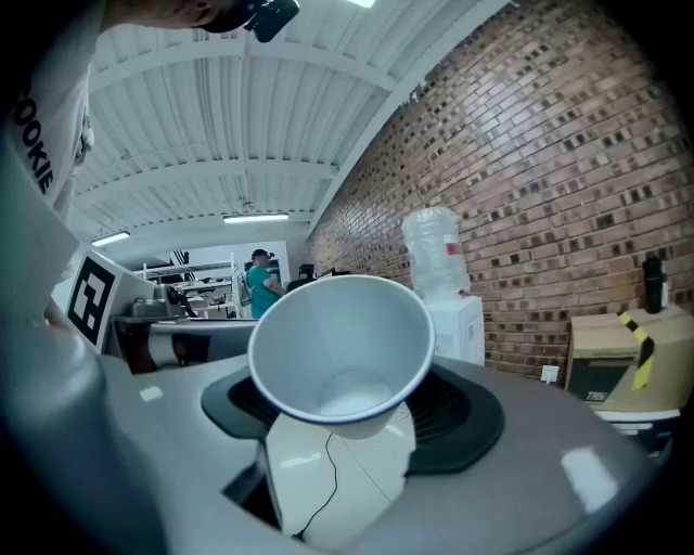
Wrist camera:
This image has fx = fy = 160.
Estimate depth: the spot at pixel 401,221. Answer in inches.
About 49.3 in from the camera.
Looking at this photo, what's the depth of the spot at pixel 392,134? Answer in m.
About 1.152 m.
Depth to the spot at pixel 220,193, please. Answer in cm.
217.2 cm or so.
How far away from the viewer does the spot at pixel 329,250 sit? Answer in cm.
I'd say 276.2 cm.
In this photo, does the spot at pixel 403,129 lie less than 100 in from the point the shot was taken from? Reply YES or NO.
YES
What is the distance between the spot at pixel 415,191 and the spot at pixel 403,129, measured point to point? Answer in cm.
56.3 cm or so.
